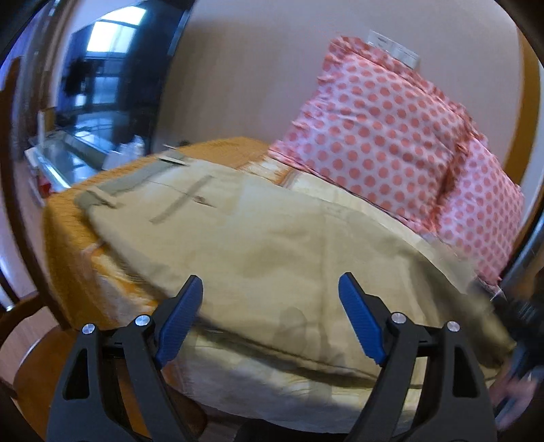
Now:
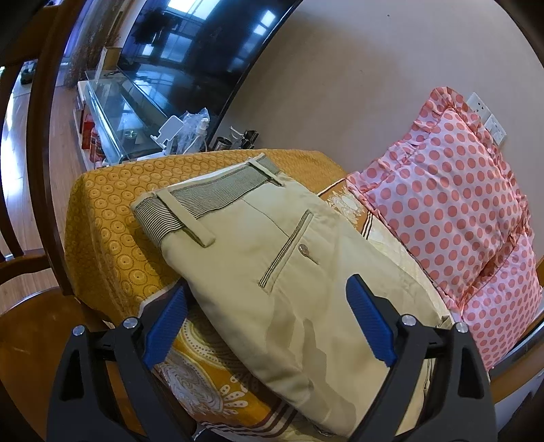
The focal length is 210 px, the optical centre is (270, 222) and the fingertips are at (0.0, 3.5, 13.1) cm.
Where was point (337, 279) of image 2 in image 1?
[235, 214]
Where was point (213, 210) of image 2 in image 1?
[125, 189]
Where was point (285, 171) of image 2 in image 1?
[195, 157]
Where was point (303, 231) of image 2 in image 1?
[199, 188]
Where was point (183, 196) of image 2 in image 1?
[104, 186]
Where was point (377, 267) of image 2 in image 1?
[283, 199]
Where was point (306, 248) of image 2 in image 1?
[201, 197]
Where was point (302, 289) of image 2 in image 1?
[190, 221]
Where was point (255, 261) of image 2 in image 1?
[151, 210]
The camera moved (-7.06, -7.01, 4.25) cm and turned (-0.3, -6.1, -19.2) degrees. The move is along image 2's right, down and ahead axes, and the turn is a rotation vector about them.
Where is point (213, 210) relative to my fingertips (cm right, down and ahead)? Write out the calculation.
Match in image 1: (125, 189)
Lens distortion: too large to triangulate
Depth by eye ≈ 15.0 cm
Right of the camera = (x − centre x) × depth ÷ focal length = (213 − 270) × 15.0 ÷ 210 = -4.1 cm
Down from the camera = (y − centre y) × depth ÷ focal length = (210 − 222) × 15.0 ÷ 210 = -0.9 cm
From the fingertips = (right, down, depth) − fingertips = (-4.1, -0.9, 15.0) − (0.0, 3.5, 13.1) = (-4.1, -4.4, 1.9) cm
Between the fingers? no
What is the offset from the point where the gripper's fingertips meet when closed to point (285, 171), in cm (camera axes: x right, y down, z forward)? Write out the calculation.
Match in image 1: (195, 157)
Lens distortion: too large to triangulate
Depth by eye ≈ 31.9 cm
Right of the camera ≈ 2.3 cm
Down from the camera ≈ -7.9 cm
From the fingertips = (right, down, depth) − fingertips = (2.3, -7.9, 31.9) − (0.0, 3.5, 13.1) = (2.3, -11.4, 18.8) cm
Between the fingers? no
